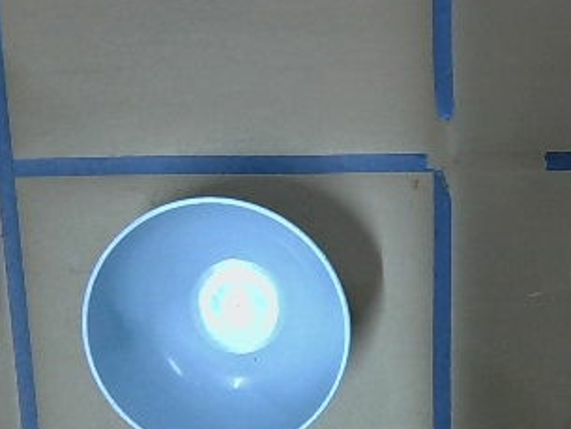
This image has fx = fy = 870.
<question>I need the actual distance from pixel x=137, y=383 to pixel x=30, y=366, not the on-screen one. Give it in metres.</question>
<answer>0.084</answer>
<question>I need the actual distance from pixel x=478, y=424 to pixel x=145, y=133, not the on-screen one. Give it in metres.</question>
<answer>0.247</answer>
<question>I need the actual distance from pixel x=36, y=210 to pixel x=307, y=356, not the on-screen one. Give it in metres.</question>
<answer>0.171</answer>
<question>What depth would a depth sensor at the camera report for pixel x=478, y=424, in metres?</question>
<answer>0.483</answer>
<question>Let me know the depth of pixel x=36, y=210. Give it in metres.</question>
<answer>0.505</answer>
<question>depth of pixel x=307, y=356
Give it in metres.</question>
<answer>0.470</answer>
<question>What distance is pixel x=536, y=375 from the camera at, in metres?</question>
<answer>0.473</answer>
